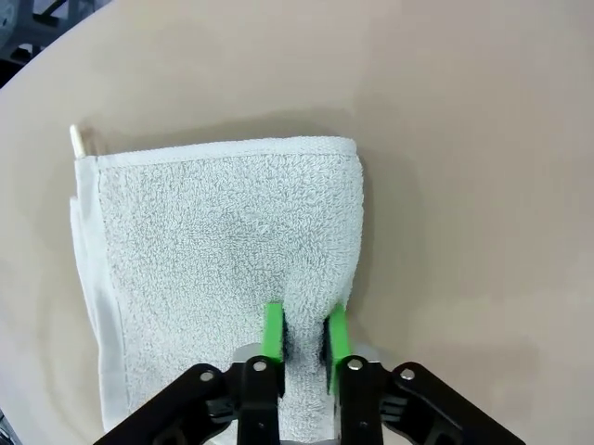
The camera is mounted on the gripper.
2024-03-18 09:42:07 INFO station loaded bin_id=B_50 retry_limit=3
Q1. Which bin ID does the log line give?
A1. B_50

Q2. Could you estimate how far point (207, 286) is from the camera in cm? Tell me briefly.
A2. The range from the camera to point (207, 286) is 15 cm.

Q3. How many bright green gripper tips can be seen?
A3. Two bright green gripper tips can be seen.

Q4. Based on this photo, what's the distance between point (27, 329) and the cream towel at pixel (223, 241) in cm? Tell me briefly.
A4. Straight-line distance, point (27, 329) to the cream towel at pixel (223, 241): 30 cm.

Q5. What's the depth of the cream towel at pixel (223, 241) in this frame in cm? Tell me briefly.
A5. From the viewpoint of this photo, the cream towel at pixel (223, 241) is 14 cm away.

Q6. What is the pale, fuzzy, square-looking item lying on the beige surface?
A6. It is a folded towel or cloth.

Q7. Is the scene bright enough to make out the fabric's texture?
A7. Yes, the scene is well lit and the fabric's looped texture is visible.

